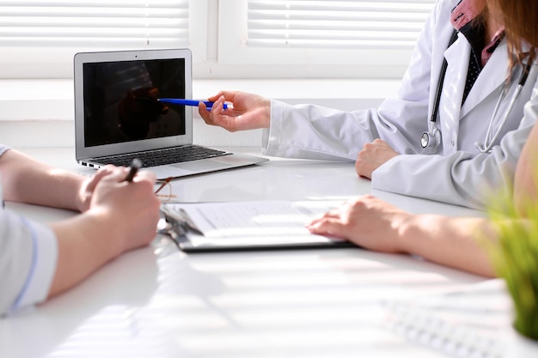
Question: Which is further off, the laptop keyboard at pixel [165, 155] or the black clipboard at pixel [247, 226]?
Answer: The laptop keyboard

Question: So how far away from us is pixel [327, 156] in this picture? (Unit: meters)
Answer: 2.404 meters

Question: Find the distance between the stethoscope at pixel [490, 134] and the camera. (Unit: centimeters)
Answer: 215.5 centimeters

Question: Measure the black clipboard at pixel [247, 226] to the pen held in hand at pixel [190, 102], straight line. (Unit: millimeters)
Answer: 538 millimeters

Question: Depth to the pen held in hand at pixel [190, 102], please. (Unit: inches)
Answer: 92.7 inches

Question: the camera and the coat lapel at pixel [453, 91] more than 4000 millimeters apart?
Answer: Nope

